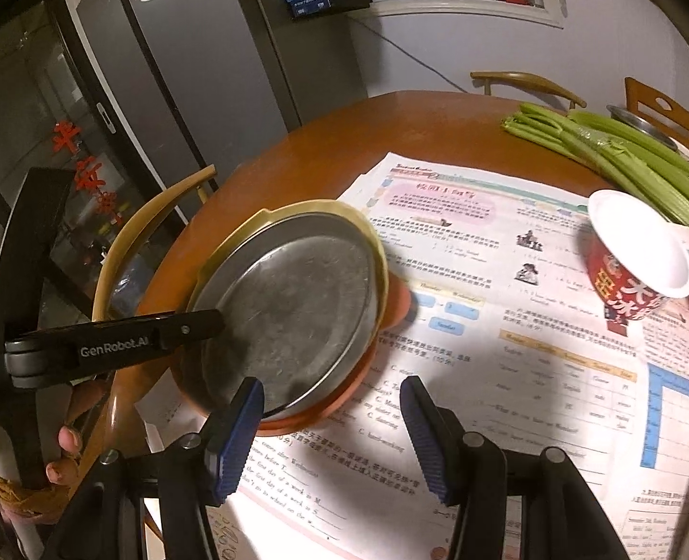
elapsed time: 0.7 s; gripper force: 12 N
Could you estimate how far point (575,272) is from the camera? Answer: about 17.9 centimeters
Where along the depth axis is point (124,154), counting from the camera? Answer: about 114.8 centimeters
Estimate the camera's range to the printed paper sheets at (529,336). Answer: about 15.8 centimeters
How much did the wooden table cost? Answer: Can't tell from the photo.
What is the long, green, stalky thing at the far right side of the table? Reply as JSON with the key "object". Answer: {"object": "celery"}
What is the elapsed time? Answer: 0.7 s
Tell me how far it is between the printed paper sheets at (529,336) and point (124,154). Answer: about 178.2 centimeters
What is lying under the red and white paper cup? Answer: Printed paper sheets.
